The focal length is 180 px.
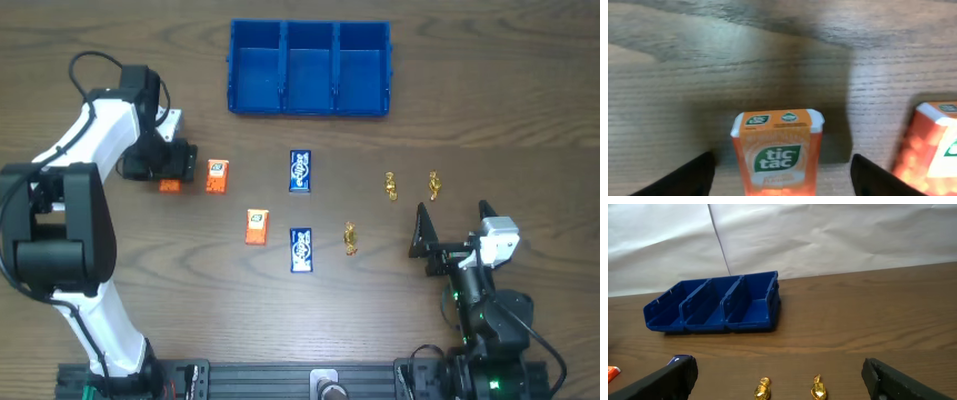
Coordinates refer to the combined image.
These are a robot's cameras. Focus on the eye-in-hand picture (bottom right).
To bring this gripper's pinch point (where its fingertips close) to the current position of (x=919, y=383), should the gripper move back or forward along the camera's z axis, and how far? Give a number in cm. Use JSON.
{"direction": "back", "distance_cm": 3.1}

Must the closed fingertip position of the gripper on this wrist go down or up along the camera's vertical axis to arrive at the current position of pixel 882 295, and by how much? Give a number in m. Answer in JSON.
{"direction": "up", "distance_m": 0.050}

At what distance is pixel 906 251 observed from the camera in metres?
0.53

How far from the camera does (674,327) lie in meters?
0.40

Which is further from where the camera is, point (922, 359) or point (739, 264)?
point (739, 264)

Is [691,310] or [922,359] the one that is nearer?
[922,359]

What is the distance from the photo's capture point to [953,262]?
53.4 cm

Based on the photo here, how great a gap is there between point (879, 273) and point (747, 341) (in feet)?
1.49

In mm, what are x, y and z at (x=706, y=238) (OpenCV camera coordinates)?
(-241, -209, 565)

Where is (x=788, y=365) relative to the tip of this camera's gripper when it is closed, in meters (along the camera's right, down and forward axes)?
(0.012, 0.075, 0.204)

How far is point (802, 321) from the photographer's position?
0.40 m

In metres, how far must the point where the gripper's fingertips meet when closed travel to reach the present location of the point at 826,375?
0.21

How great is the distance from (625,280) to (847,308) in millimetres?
830

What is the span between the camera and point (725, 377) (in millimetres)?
303

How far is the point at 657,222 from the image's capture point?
0.56 meters

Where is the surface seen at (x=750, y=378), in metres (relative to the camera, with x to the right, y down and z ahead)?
(-0.052, 0.123, 0.293)

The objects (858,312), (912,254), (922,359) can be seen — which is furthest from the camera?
(912,254)

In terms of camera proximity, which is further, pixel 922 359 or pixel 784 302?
pixel 784 302

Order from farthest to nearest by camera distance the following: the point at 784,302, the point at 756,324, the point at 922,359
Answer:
the point at 784,302, the point at 756,324, the point at 922,359

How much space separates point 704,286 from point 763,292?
154 mm

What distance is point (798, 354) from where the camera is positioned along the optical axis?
0.32 meters

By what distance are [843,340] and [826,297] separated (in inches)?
6.61

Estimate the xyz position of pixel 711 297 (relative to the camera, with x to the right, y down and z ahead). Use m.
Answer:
(-0.192, -0.017, 0.487)

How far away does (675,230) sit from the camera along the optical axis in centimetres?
56.8

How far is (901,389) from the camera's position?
71 mm

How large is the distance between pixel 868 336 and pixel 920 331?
9.2 cm

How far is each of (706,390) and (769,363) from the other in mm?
110
